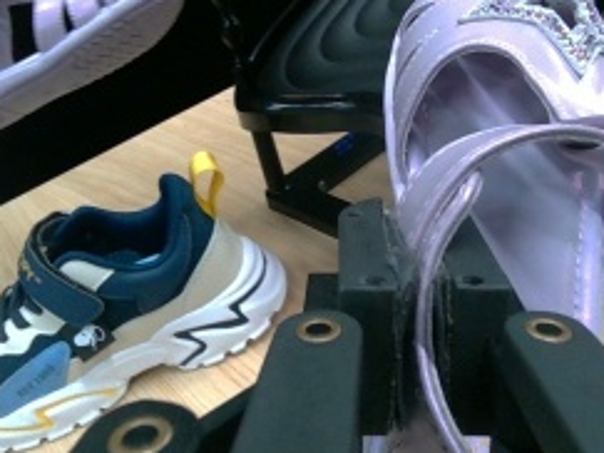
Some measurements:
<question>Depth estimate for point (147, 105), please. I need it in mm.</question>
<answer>I'd estimate 791 millimeters.</answer>
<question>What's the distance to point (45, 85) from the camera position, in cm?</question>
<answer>Depth: 31.6 centimeters.</answer>
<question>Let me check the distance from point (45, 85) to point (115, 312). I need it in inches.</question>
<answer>My estimate is 5.3 inches.</answer>
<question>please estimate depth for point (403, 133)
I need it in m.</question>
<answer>Around 0.125 meters.</answer>
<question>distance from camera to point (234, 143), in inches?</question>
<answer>Approximately 22.3 inches.</answer>
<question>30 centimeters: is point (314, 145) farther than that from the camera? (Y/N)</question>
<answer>Y</answer>
